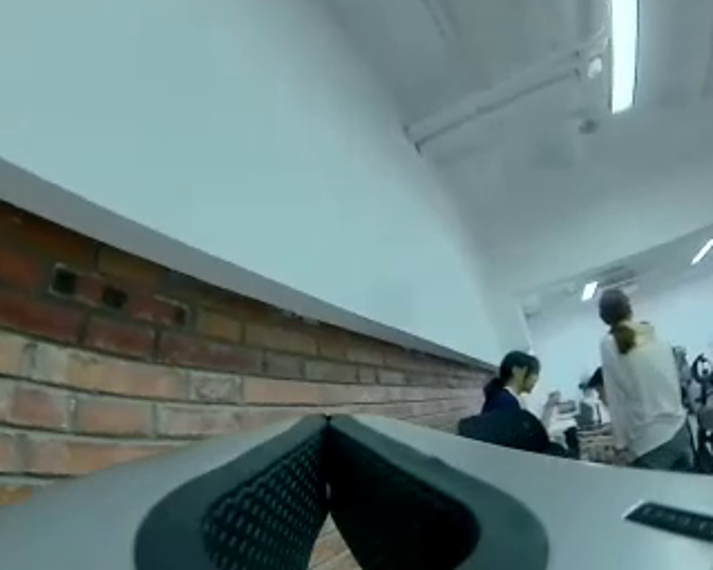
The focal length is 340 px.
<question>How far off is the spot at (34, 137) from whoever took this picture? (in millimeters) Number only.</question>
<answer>242</answer>
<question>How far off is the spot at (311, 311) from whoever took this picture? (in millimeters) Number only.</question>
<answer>716</answer>
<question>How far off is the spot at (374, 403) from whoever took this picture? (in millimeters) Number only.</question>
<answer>977</answer>
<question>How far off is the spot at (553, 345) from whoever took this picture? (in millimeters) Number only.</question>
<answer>4918</answer>
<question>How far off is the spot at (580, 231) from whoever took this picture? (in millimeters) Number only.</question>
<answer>2757</answer>
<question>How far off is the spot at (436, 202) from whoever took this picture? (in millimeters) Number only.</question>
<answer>2035</answer>
